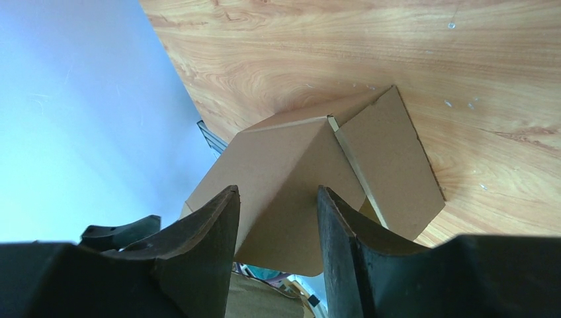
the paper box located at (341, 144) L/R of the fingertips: Right.
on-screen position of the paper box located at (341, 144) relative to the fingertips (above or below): Above.
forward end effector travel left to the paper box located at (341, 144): 25 mm.
